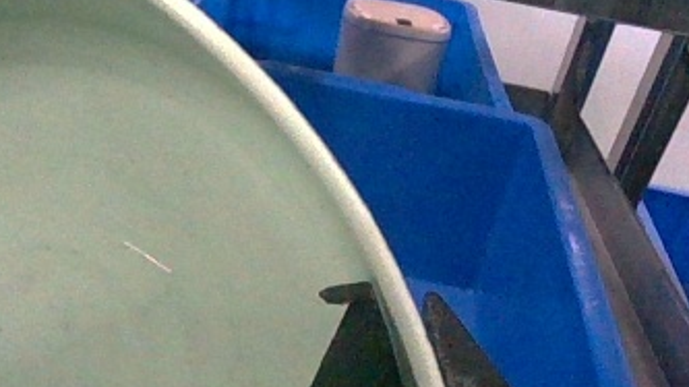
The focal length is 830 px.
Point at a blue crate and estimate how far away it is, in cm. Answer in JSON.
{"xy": [280, 11], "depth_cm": 111.4}
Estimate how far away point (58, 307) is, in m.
0.115
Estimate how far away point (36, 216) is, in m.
0.113
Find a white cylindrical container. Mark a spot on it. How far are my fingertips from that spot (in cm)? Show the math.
Where the fingertips would meet: at (395, 315), depth ~ 10.1 cm
White cylindrical container: at (392, 42), depth ~ 98.9 cm
Forward = object depth - fingertip depth = 98.9 - 10.1 = 88.8 cm
Right of the fingertips ~ 7.4 cm
Down from the fingertips ~ -12.4 cm
Straight-line distance = sqrt(forward**2 + right**2 + down**2) = sqrt(88.8**2 + 7.4**2 + (-12.4)**2) = 90.0 cm
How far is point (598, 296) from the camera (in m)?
0.461
